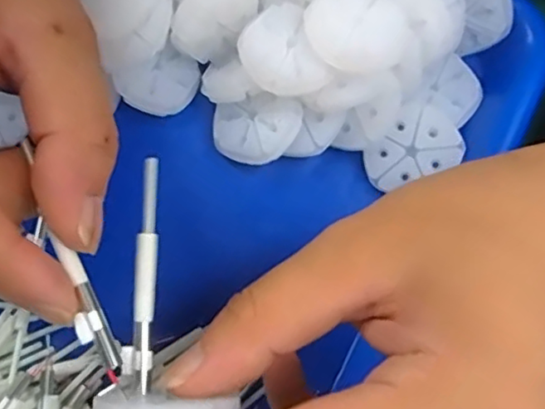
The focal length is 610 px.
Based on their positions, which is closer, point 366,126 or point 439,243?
point 439,243

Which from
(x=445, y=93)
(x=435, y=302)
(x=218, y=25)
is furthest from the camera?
(x=445, y=93)

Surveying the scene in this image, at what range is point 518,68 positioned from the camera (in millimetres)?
265

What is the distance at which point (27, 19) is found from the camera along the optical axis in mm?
157

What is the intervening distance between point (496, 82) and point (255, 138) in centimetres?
10.7

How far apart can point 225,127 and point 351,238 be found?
0.110 metres

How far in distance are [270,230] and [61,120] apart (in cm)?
12.8

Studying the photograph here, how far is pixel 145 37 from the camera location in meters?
0.232

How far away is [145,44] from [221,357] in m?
0.133

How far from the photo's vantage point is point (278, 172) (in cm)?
26.5

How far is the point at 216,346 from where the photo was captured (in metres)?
0.155

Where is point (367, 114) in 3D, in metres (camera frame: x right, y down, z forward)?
(0.038, -0.036, 0.250)

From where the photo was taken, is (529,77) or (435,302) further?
(529,77)

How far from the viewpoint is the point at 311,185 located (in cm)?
26.5

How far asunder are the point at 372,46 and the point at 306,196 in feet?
0.224

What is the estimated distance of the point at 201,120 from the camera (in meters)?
0.260

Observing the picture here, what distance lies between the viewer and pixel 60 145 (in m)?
0.150

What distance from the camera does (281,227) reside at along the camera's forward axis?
10.40 inches

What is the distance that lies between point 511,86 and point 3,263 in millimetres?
214

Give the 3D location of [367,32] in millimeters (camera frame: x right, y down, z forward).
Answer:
(35, -64, 231)

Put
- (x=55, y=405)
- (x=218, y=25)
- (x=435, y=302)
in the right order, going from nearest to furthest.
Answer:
(x=435, y=302), (x=55, y=405), (x=218, y=25)

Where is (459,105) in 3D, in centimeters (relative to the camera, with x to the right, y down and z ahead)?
(7.8, -4.2, 26.7)

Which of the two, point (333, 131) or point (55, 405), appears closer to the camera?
point (55, 405)
